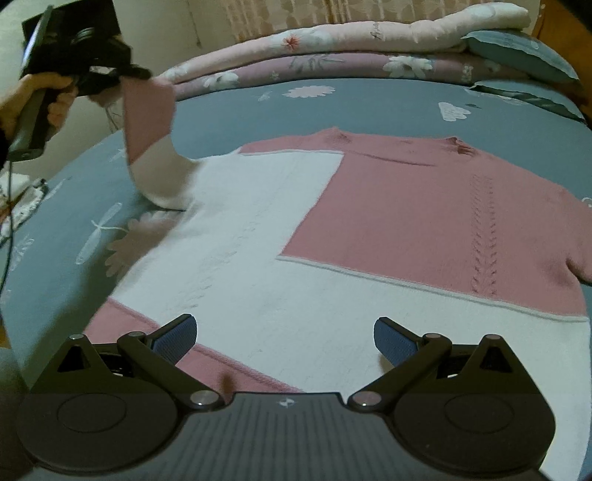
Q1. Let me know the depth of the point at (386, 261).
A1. 20.6 cm

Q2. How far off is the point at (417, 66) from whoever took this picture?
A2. 63.8 cm

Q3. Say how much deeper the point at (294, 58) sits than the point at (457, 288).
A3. 63.7 cm

